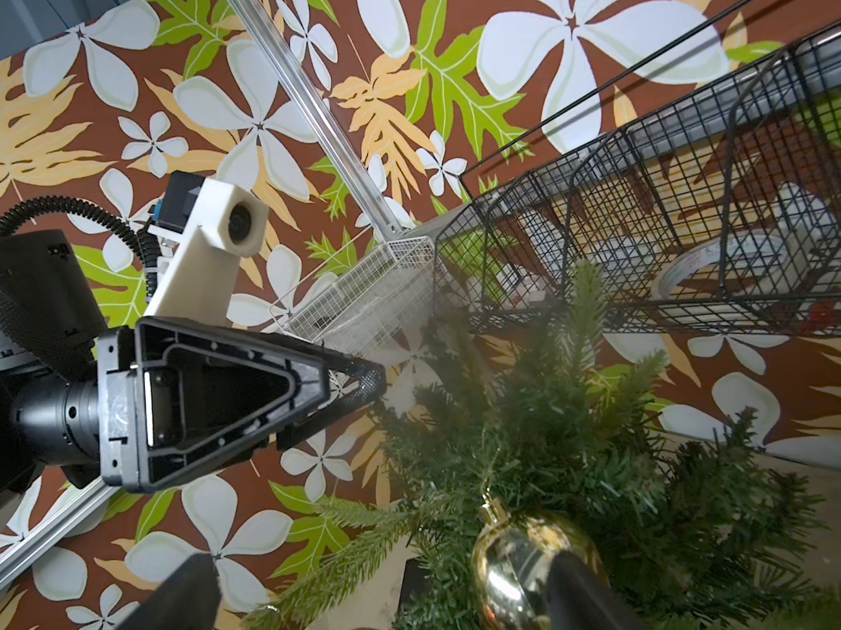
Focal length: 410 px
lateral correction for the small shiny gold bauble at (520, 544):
Right.
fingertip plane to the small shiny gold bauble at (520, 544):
55 millimeters.
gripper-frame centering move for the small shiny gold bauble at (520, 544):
Right: 58 millimeters, down: 59 millimeters.
